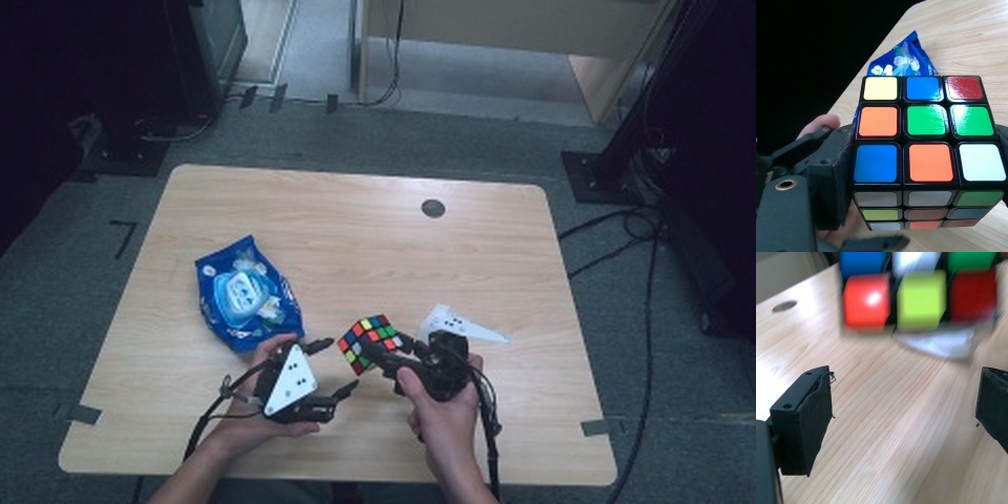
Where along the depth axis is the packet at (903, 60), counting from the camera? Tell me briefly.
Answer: Around 14.8 inches.
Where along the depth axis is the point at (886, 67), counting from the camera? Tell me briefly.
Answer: Around 14.2 inches.
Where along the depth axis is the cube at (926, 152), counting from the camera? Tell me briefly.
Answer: Around 3.3 inches.
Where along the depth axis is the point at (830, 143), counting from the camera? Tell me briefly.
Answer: Around 3.3 inches.
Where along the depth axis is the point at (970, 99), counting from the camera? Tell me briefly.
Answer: Around 3.9 inches.
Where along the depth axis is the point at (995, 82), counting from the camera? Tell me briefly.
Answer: Around 10.3 inches.
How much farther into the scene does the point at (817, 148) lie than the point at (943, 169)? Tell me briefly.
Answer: Around 4.8 inches, I think.
